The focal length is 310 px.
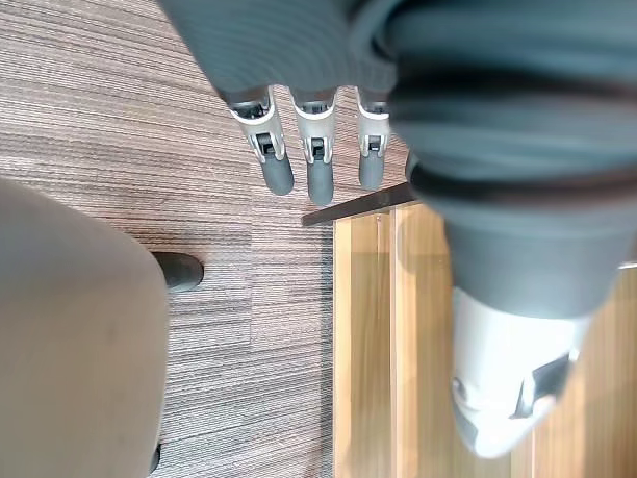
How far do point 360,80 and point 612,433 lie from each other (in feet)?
1.231

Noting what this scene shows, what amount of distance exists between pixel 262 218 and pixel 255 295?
0.145 meters

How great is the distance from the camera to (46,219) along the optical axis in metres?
0.143

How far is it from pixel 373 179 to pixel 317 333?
0.507m

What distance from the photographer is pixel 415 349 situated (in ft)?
1.246

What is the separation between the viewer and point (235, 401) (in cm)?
56.9

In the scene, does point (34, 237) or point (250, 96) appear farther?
point (34, 237)

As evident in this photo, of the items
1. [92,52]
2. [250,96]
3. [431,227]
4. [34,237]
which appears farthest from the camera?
[92,52]

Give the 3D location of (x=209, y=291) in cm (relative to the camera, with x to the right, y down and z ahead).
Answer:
(-18.9, 9.0, 55.3)

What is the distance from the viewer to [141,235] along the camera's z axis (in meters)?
0.514

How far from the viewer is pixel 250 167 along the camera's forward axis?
587mm

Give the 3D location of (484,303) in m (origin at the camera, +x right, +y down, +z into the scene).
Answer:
(0.035, 0.014, 0.065)

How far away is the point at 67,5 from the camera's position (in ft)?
1.578

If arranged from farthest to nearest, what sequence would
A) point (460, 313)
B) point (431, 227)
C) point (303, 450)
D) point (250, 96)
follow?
point (303, 450) → point (431, 227) → point (250, 96) → point (460, 313)

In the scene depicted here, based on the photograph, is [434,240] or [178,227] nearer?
[434,240]

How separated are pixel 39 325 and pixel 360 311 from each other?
0.477m

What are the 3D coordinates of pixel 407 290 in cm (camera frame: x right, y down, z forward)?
(11.1, 6.3, 38.5)

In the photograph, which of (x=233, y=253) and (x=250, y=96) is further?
(x=233, y=253)

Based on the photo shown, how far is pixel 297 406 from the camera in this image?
24.24 inches

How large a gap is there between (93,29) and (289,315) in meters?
0.561

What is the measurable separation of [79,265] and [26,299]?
0.107 ft

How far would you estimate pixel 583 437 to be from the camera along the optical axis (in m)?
0.241

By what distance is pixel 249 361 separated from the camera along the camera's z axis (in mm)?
580
